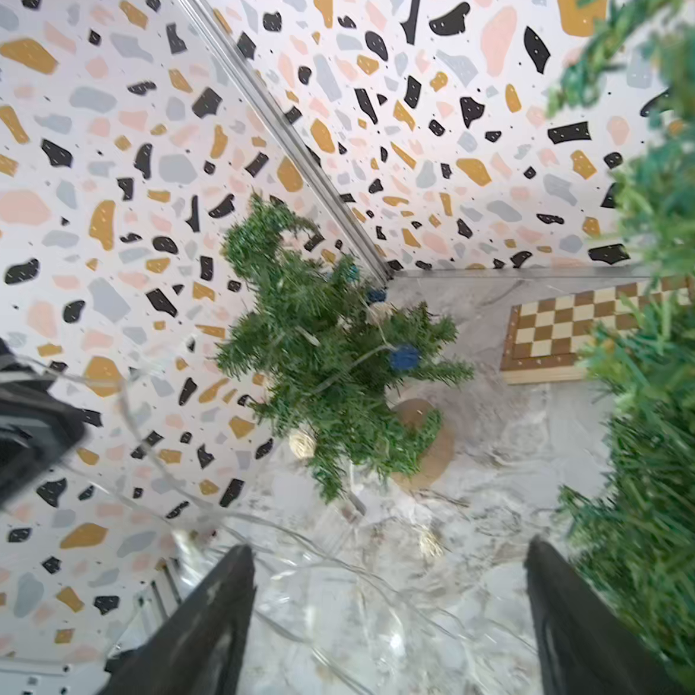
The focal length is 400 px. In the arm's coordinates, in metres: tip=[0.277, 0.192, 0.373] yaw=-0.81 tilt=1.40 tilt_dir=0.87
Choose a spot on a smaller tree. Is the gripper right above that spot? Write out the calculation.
Smaller tree: at (333, 349)
Where the gripper would land: below the picture
Offset right in the picture: about -0.125 m
Offset up in the picture: about 0.249 m
Picture right, in the arm's axes = (cos(yaw), sin(yaw)) = (cos(-0.81), sin(-0.81)) = (0.689, -0.724)
Picture up, in the arm's axes = (-sin(yaw), cos(yaw)) = (0.724, 0.689)
Move = offset right * picture right + offset up * picture up = -0.125 * (0.689, -0.724) + 0.249 * (0.724, 0.689) = (0.094, 0.262) m
Goal = tip + move = (0.277, 0.192) + (0.094, 0.262) = (0.371, 0.454) m
Distance to move = sqrt(0.094^2 + 0.262^2) = 0.278 m
Lined up (within 0.02 m)? 0.278 >= 0.02, so no
